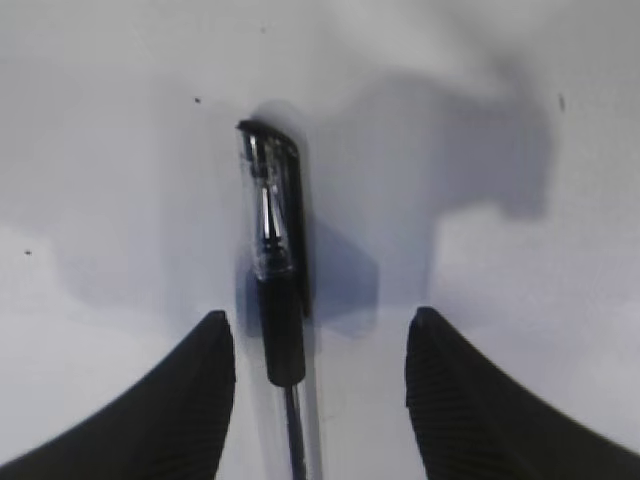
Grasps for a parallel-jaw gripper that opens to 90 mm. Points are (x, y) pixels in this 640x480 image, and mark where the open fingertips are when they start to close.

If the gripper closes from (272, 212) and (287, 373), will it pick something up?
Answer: No

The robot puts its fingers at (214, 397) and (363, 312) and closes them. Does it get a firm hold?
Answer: No

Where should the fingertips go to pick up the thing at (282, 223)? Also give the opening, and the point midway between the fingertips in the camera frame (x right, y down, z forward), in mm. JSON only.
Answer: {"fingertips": [[188, 285], [369, 310]], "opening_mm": 46, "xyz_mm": [-11, 20, 125]}

